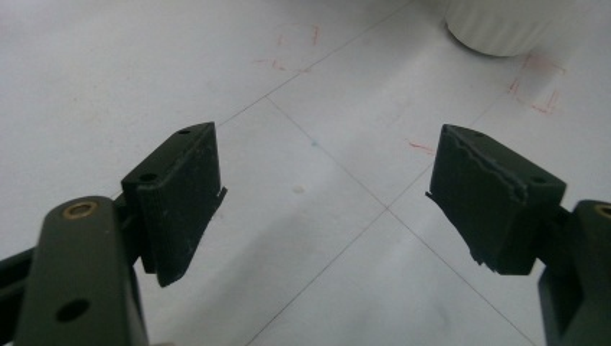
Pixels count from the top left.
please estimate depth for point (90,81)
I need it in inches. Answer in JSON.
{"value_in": 7.1}

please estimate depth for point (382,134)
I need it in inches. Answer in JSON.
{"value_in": 6.7}

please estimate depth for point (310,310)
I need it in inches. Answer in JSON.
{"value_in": 5.0}

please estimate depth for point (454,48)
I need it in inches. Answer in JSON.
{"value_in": 8.0}

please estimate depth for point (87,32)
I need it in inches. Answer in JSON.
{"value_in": 7.8}

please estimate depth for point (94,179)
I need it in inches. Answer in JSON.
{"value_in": 5.9}

